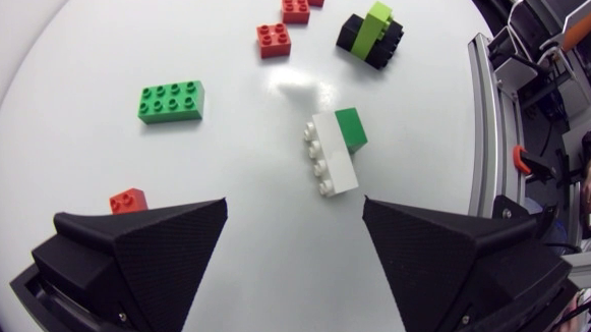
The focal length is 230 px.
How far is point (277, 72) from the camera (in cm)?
22.6
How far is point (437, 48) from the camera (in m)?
0.271
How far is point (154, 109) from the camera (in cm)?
18.2
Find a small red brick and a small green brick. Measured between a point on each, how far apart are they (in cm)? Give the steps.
Small red brick: pixel (274, 38), depth ~ 21.9 cm
Small green brick: pixel (172, 102), depth ~ 18.5 cm
Gap across the image ~ 11.4 cm
Depth gap = 21.9 - 18.5 = 3.4 cm
Distance = sqrt(gap across the image**2 + depth gap**2) = sqrt(11.4**2 + 3.4**2) = 11.9 cm
